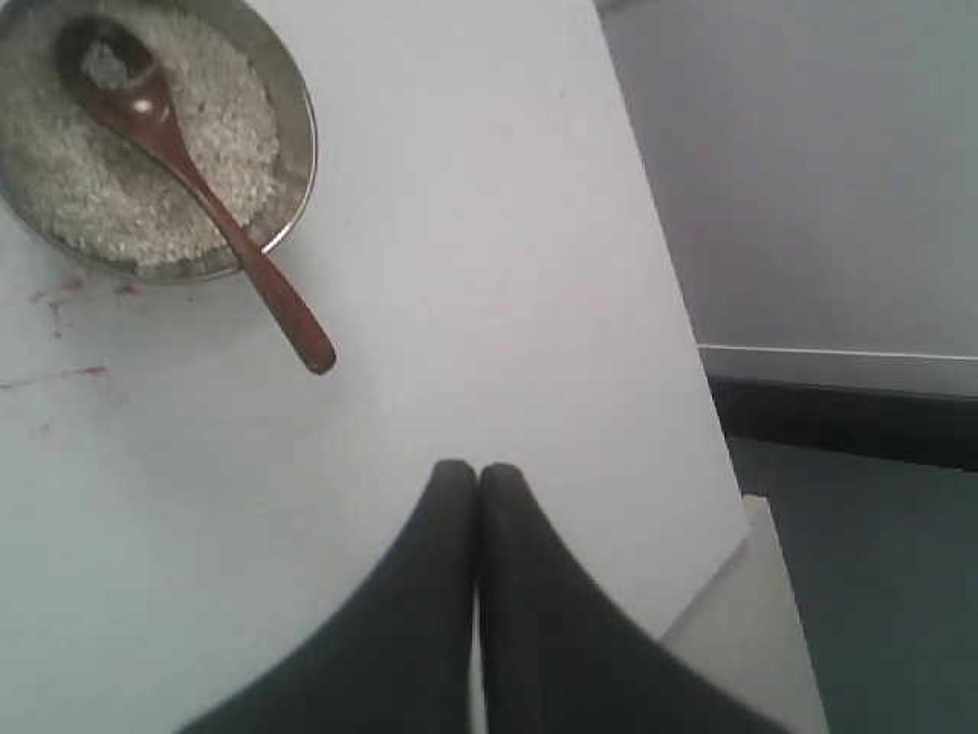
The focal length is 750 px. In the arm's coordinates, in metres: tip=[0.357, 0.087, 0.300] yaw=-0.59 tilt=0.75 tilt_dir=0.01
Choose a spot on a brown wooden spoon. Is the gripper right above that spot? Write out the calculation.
Brown wooden spoon: at (130, 103)
Spot straight below the gripper: (79, 411)
Offset right in the picture ~ 0.007 m
Offset up in the picture ~ 0.140 m
Picture right, in the arm's axes = (cos(yaw), sin(yaw)) = (cos(-0.59), sin(-0.59)) = (0.831, -0.556)
Picture up, in the arm's axes = (-sin(yaw), cos(yaw)) = (0.556, 0.831)
Move = offset right * picture right + offset up * picture up = 0.007 * (0.831, -0.556) + 0.140 * (0.556, 0.831) = (0.084, 0.112) m
Target = tip + move = (0.357, 0.087) + (0.084, 0.112) = (0.441, 0.199) m
Length of the move = sqrt(0.084**2 + 0.112**2) = 0.140 m
Lined up (within 0.02 m)? 0.140 >= 0.02, so no
